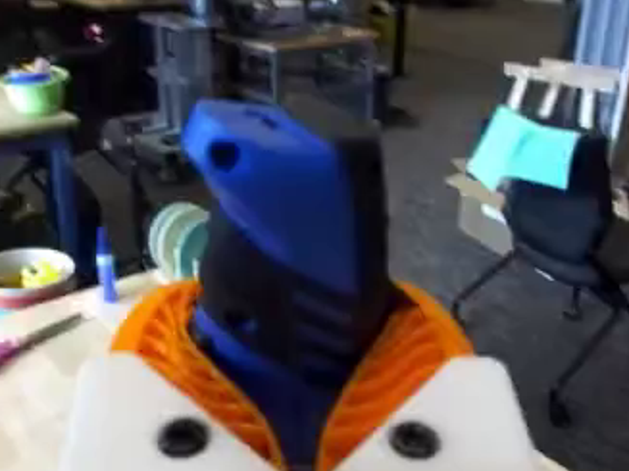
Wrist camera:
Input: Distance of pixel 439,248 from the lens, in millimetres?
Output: 3390 millimetres.
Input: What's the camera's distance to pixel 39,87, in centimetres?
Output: 222.4 centimetres.
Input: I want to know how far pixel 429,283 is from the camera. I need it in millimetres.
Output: 3070 millimetres.
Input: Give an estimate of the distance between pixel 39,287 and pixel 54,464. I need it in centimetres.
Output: 34.2 centimetres.
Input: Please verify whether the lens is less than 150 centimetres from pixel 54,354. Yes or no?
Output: Yes.
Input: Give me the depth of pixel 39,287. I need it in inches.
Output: 39.5 inches.
